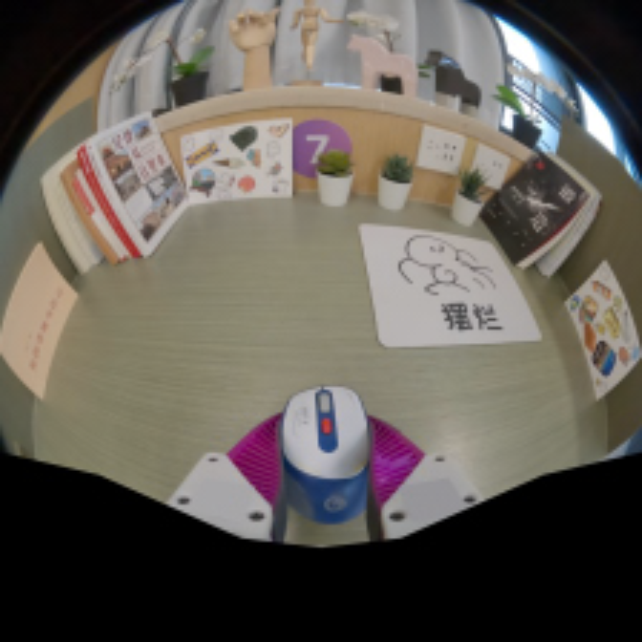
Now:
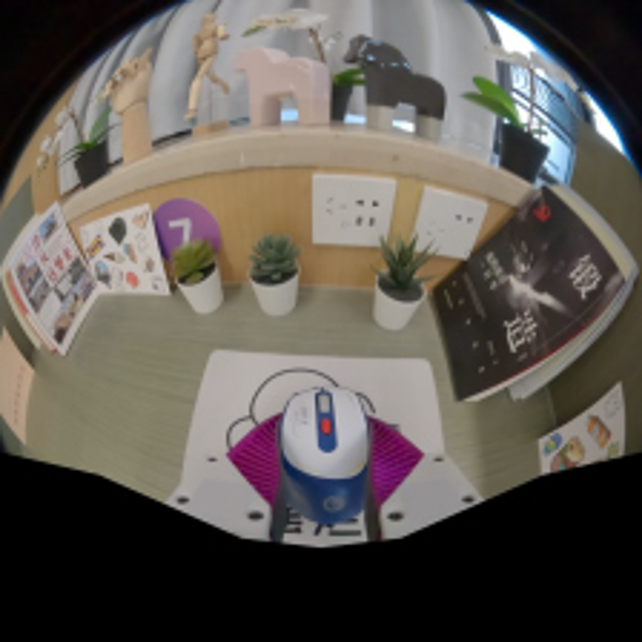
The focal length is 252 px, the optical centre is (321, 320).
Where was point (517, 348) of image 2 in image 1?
[539, 230]
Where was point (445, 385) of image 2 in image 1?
[504, 256]
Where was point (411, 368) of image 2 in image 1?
[484, 244]
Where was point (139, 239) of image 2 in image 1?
[270, 146]
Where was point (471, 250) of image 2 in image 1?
[502, 185]
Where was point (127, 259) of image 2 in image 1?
[248, 164]
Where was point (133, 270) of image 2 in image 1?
[251, 175]
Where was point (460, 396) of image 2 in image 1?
[514, 262]
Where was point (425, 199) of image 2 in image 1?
[478, 150]
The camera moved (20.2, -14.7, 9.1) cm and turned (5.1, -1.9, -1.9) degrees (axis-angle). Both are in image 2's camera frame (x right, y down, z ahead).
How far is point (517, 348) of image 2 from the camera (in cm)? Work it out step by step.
Match in image 1: (539, 230)
Lens distortion: too large to triangulate
Depth ≈ 19.2 cm
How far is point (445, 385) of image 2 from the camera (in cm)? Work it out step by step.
Match in image 1: (504, 256)
Lens distortion: too large to triangulate
Depth ≈ 25.7 cm
